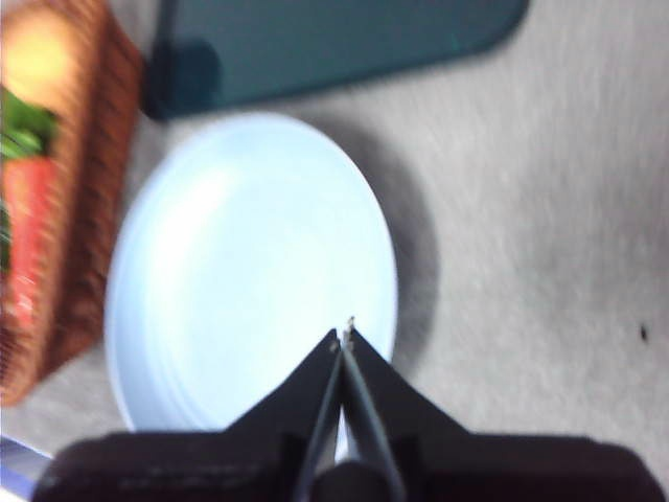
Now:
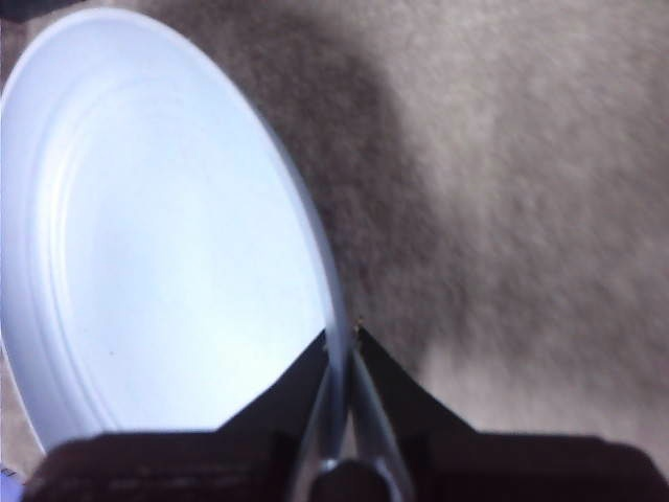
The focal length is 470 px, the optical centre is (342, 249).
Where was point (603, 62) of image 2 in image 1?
[540, 170]
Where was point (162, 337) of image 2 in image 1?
[241, 341]
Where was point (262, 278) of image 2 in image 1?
[326, 294]
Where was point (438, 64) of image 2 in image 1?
[450, 167]
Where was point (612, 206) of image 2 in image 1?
[546, 247]
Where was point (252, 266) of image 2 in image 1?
[319, 286]
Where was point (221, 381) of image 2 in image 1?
[284, 371]
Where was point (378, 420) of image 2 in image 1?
on the gripper
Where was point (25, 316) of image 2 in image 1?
[132, 326]
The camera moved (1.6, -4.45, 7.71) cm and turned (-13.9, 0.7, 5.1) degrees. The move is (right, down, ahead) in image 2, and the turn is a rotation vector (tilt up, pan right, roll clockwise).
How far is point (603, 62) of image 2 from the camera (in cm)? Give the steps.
Match in image 1: (540, 170)
Lens distortion: small
Without the rotation = (540, 170) rotated by (13.9, -0.7, -5.1) degrees = (535, 27)
Shift in x = 535 - 603 = -68 px
Pixels from centre = 535 - 342 = 193 px
Depth = (focal length * move right - pixels from centre * move ahead) / shift = (470 * 1.6 - 193 * 7.71) / (-68) = (752 - 1488.03) / (-68) = -736.03 / (-68) = 10.8 cm
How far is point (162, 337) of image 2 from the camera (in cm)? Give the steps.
Match in image 1: (241, 341)
Lens distortion: small
Without the rotation = (241, 341) rotated by (13.9, -0.7, -5.1) degrees = (240, 235)
Shift in y = 235 - 337 = -102 px
Pixels from centre = 235 - 249 = -14 px
Depth = (focal length * move down - pixels from centre * move ahead) / shift = (470 * (-4.45) - (-14) * 7.71) / (-102) = (-2091.5 - (-107.94)) / (-102) = -1983.56 / (-102) = 19.4 cm
